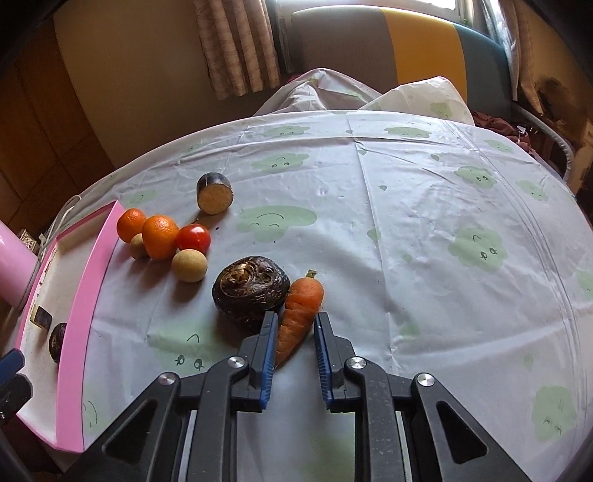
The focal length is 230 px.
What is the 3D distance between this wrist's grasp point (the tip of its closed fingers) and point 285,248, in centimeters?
6.1

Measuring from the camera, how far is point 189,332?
139 mm

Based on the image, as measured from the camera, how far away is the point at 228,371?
0.236 feet

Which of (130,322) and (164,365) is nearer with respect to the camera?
(164,365)

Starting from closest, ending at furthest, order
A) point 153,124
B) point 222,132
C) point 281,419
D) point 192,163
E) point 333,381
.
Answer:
point 333,381 → point 281,419 → point 192,163 → point 222,132 → point 153,124

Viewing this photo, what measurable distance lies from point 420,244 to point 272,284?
11.2cm

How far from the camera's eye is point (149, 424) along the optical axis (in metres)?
0.047

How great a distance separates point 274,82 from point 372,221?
93.9cm

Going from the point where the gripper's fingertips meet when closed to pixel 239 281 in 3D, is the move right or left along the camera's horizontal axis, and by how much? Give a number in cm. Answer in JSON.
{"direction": "left", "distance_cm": 3.3}

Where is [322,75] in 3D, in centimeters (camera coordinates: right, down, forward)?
(8.3, -55.1, 52.0)

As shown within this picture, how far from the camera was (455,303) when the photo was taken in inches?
4.71

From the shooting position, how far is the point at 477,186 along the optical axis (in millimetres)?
181

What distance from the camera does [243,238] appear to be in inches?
7.28

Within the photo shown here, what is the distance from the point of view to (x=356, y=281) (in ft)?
0.470

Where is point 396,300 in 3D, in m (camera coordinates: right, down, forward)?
(0.063, 0.026, 0.130)

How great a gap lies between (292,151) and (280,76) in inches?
33.02

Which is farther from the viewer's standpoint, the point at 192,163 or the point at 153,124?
the point at 153,124

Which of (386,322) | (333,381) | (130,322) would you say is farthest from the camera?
(130,322)

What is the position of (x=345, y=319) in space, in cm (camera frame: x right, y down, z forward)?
(3.0, 3.6, 12.9)

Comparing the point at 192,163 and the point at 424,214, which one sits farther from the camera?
the point at 192,163

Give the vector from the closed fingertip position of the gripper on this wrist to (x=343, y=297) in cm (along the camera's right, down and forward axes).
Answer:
(2.9, -1.3, 0.9)

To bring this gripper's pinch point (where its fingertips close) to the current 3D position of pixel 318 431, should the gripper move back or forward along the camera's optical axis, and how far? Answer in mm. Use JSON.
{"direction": "back", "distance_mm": 38}

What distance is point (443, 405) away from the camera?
5.1 centimetres

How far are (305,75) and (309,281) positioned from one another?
0.708 meters

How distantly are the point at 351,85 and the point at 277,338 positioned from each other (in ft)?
2.331

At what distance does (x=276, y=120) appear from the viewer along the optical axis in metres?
0.342

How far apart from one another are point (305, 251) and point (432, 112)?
0.493m
